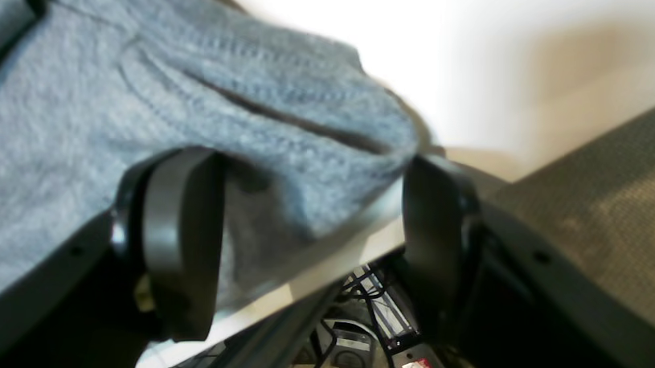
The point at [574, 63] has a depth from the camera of 11 centimetres.
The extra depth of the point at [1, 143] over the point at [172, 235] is 6 centimetres.
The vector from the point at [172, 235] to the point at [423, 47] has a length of 8 centimetres.
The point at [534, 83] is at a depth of 11 centimetres.
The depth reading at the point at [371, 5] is 12 centimetres.
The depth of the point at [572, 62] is 11 centimetres.
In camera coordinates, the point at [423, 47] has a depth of 12 centimetres.
